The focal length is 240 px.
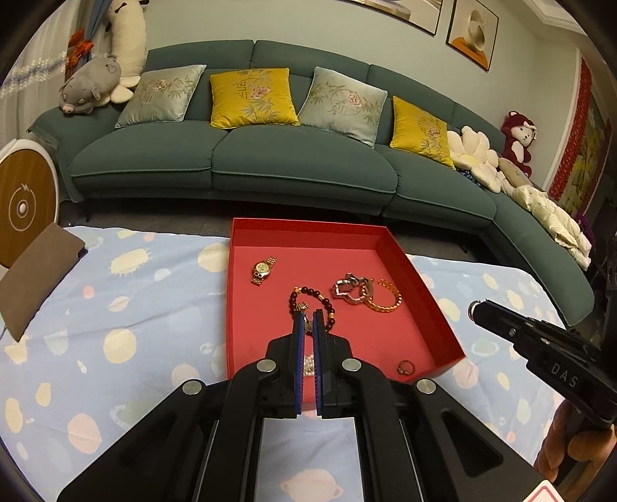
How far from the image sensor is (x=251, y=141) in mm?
784

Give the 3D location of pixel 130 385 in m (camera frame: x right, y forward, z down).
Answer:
(-0.174, 0.158, 0.122)

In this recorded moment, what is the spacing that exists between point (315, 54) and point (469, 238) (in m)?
1.482

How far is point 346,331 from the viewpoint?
0.267 m

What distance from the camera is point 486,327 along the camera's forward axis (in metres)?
0.134

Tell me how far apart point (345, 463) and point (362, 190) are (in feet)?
2.732

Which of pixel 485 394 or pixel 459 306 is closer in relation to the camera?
pixel 485 394

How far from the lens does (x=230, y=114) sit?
0.881 meters

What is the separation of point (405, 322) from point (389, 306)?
32mm

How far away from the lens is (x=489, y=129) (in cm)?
132.2

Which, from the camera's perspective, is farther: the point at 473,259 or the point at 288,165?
the point at 473,259

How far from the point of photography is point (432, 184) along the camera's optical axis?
0.898 metres

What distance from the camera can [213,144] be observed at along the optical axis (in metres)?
0.740

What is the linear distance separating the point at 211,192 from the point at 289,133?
388mm

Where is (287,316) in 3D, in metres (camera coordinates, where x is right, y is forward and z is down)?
(-0.025, 0.267, 0.065)

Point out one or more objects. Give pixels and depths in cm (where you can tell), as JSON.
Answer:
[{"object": "small silver hoop", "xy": [309, 326]}, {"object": "green sofa", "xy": [270, 162], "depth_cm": 75.3}, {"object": "red open box", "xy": [424, 294], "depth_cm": 27.9}, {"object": "silvery link bracelet", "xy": [351, 288]}, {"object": "brown flat card", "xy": [35, 278]}, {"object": "gold bangle", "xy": [386, 299]}]

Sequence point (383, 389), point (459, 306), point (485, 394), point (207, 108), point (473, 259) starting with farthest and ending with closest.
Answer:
1. point (473, 259)
2. point (207, 108)
3. point (459, 306)
4. point (485, 394)
5. point (383, 389)

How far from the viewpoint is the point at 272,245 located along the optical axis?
1.136 feet
